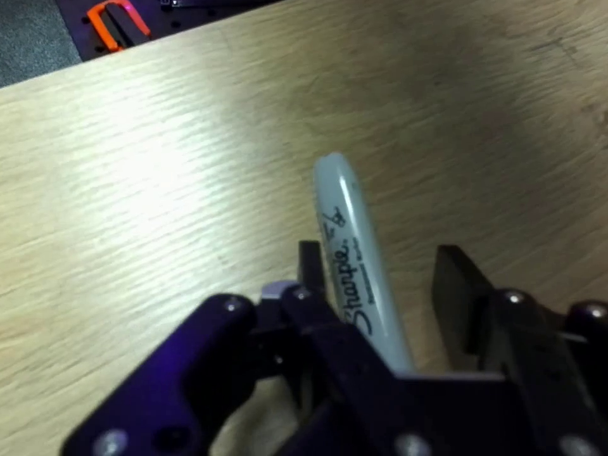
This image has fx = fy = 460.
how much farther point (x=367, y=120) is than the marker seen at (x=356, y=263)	5.2 cm
